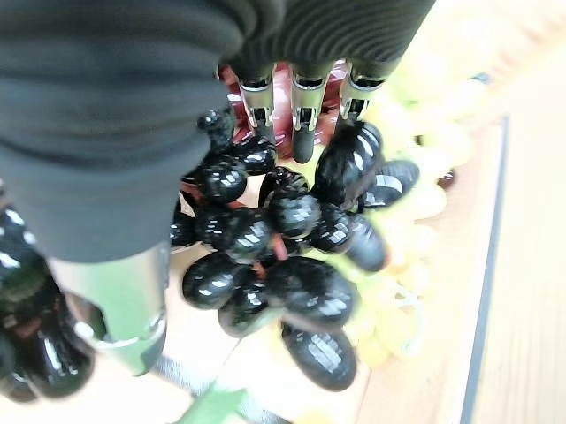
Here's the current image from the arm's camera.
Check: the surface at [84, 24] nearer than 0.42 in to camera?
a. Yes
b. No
b
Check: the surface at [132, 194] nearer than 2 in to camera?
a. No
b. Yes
b
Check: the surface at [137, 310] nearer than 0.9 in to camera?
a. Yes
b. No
b
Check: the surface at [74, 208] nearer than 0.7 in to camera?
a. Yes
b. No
b
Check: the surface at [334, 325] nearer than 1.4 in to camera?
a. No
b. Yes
a
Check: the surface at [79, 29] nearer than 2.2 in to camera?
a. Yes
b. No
a
